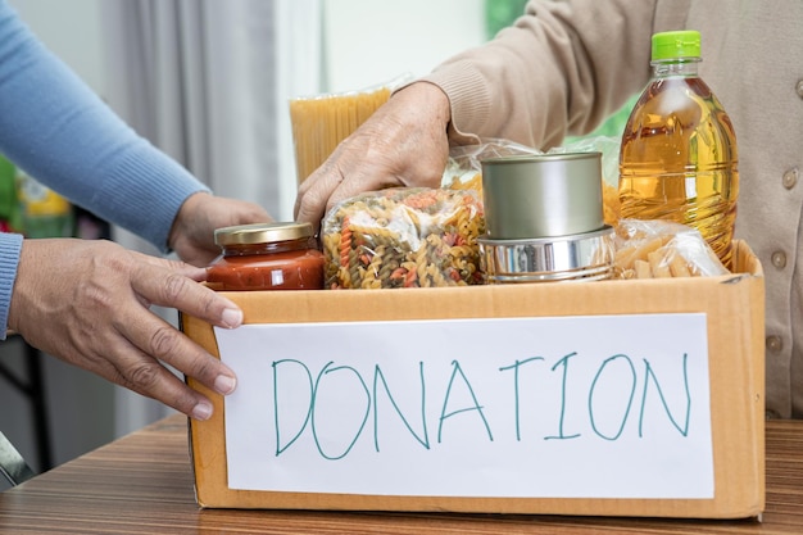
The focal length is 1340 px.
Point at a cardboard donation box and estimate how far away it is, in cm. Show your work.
Position in the image: (494, 400)
Edges: (191, 421), (761, 390)
Size in the image = √((761 − 191)² + (421 − 390)²) = 571 px
Physical size ≈ 37.8 cm
Distance = focal length × physical size / size in the image = 1340 × 37.8 / 571 = 88.7 cm
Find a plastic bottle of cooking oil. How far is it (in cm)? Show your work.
Position in the image: (681, 149)
Edges: (663, 33), (727, 267)
Size in the image = √((727 − 663)² + (267 − 33)²) = 243 px
Physical size ≈ 17.8 cm
Distance = focal length × physical size / size in the image = 1340 × 17.8 / 243 = 98.2 cm
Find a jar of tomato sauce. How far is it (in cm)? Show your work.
Position in the image: (267, 258)
Edges: (207, 268), (322, 257)
Size in the image = √((322 − 207)² + (268 − 257)²) = 116 px
Physical size ≈ 8.2 cm
Distance = focal length × physical size / size in the image = 1340 × 8.2 / 116 = 94.7 cm
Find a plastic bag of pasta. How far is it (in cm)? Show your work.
Position in the image: (404, 239)
Edges: (323, 246), (484, 232)
Size in the image = √((484 − 323)² + (246 − 232)²) = 162 px
Physical size ≈ 11.5 cm
Distance = focal length × physical size / size in the image = 1340 × 11.5 / 162 = 95.1 cm
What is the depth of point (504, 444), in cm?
88.8
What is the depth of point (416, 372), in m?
0.894
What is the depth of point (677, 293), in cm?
85.7
